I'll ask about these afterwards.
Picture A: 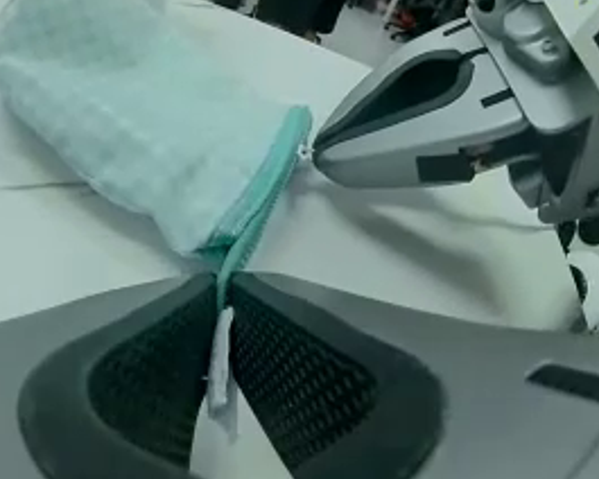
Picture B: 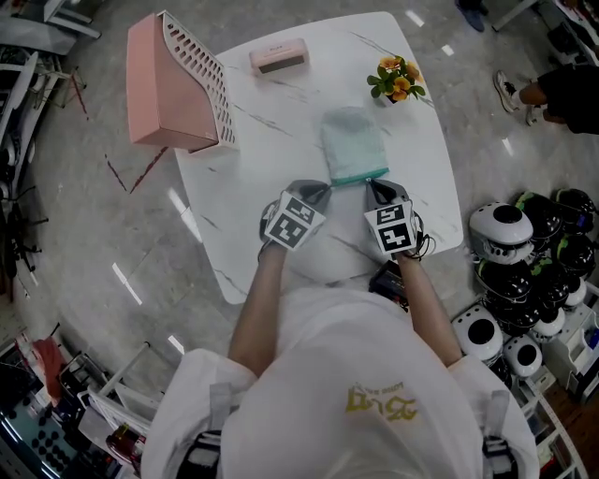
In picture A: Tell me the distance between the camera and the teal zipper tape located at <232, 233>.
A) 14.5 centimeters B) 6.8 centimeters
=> A
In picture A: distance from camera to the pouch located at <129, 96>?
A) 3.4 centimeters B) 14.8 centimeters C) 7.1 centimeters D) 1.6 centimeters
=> B
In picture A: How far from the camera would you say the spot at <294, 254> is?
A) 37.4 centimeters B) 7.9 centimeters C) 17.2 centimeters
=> C
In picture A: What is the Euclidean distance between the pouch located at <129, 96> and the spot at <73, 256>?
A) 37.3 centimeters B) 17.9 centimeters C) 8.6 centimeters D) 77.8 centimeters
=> C
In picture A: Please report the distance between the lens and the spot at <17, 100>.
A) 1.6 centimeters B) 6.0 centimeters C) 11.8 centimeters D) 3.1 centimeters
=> C
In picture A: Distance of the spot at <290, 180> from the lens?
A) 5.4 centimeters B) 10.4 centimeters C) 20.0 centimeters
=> C
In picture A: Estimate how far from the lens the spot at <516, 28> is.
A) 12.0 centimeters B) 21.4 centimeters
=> A
